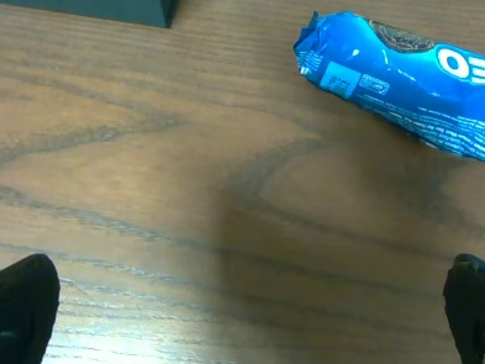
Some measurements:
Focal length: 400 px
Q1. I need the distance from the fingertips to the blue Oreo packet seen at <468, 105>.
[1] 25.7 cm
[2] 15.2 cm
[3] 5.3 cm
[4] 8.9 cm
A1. 2

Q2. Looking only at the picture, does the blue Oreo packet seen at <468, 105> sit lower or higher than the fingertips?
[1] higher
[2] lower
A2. 1

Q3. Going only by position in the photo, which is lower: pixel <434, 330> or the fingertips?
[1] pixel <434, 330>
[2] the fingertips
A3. 1

